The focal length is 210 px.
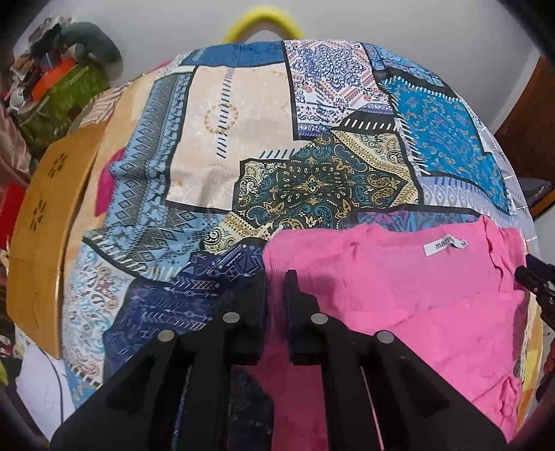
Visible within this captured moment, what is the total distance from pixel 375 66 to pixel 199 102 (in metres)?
0.33

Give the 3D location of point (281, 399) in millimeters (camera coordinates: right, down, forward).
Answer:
(2, 100, 91)

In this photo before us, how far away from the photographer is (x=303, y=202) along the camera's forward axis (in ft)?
0.62

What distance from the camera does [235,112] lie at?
11.04 inches

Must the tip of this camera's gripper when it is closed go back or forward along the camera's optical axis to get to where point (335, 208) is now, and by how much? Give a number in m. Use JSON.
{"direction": "forward", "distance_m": 0.057}

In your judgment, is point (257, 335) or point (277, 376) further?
point (277, 376)

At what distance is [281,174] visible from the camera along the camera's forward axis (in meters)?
0.23

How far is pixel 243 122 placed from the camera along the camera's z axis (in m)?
0.28

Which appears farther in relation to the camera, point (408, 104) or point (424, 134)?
point (408, 104)

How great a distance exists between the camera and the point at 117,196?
0.22 metres

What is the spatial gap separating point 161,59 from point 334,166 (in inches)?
49.77

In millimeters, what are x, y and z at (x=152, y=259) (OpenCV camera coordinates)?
(-134, 38, 196)

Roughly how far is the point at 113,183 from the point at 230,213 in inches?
7.05

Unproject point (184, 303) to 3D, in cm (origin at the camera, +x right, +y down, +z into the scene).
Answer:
(-7.4, 6.3, 14.9)

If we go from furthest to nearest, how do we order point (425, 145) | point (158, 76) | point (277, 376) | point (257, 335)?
1. point (158, 76)
2. point (425, 145)
3. point (277, 376)
4. point (257, 335)

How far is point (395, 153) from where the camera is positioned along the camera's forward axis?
0.731ft

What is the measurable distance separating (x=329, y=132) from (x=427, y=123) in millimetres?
202

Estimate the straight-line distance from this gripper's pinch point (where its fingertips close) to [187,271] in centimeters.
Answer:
7.3

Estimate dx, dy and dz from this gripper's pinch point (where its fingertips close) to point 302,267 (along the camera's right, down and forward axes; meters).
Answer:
(0.016, -0.007, 0.002)

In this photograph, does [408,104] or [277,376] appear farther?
[408,104]

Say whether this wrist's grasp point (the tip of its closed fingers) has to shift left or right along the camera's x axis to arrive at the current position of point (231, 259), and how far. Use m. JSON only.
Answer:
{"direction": "left", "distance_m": 0.034}

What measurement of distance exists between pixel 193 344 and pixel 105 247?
0.20 metres

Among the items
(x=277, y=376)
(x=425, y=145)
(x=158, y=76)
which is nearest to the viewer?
(x=277, y=376)

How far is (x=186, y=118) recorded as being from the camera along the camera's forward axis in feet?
0.90

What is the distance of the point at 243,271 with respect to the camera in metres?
0.16

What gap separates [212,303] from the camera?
153mm

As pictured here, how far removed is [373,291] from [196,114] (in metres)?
0.32
